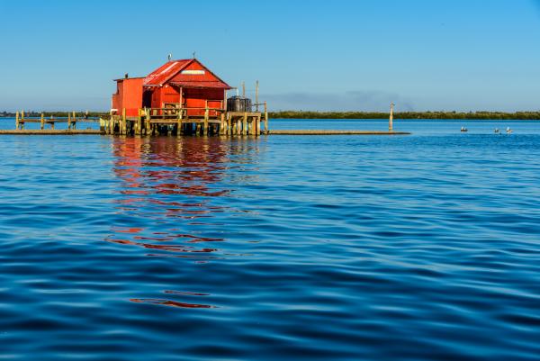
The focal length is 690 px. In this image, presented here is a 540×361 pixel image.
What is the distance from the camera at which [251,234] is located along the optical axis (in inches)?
471

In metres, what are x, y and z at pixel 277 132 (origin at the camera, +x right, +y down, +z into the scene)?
(0.78, -4.88, 70.50)

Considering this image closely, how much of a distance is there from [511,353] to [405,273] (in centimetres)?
303

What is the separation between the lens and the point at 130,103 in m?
57.1

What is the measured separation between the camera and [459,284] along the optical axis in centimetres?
852

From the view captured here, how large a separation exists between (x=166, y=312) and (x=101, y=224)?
20.5ft

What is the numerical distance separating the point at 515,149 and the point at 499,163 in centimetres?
1678

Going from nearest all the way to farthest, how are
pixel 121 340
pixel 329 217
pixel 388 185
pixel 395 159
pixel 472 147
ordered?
pixel 121 340 < pixel 329 217 < pixel 388 185 < pixel 395 159 < pixel 472 147

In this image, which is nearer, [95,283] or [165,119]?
[95,283]

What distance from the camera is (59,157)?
1352 inches

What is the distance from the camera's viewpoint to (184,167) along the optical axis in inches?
1048

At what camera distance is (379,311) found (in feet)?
23.7

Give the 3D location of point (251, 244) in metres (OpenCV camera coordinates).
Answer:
(-0.30, 1.02, 11.04)

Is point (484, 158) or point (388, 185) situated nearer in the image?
point (388, 185)

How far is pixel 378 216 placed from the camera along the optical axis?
14.3 metres

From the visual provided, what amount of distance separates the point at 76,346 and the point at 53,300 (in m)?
1.63

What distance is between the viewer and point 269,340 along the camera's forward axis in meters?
6.26

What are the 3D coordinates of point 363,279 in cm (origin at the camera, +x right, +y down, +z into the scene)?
(117, 125, 867)

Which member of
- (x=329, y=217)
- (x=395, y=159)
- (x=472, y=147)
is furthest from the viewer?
(x=472, y=147)

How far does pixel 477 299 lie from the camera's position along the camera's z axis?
7.82 m

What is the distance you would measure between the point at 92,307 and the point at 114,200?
9.69m

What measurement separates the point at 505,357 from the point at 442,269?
3427 mm

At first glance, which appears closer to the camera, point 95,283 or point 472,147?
point 95,283
